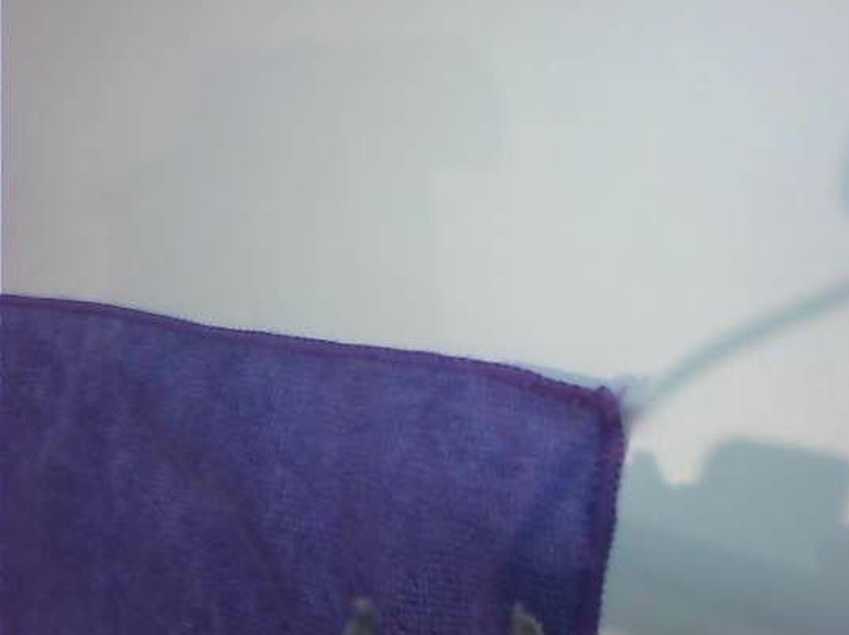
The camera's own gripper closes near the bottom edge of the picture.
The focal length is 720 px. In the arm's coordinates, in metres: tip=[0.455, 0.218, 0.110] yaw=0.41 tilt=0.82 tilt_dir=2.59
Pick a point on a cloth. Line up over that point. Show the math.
Cloth: at (212, 484)
Going straight down, the gripper lands at: (631, 542)
Offset right in the picture ≈ -0.119 m
Offset up in the picture ≈ 0.004 m
Picture right, in the arm's axes = (cos(yaw), sin(yaw)) = (cos(0.41), sin(0.41)) = (0.917, 0.399)
Picture up, in the arm's axes = (-sin(yaw), cos(yaw)) = (-0.399, 0.917)
Move = offset right × picture right + offset up × picture up = -0.119 × (0.917, 0.399) + 0.004 × (-0.399, 0.917) = (-0.111, -0.044) m
Target = tip + move = (0.455, 0.218) + (-0.111, -0.044) = (0.344, 0.174) m
Length of the move = √((-0.111)² + (-0.044)²) = 0.119 m
Already lined up (within 0.02 m)? 0.119 ≥ 0.02, so no
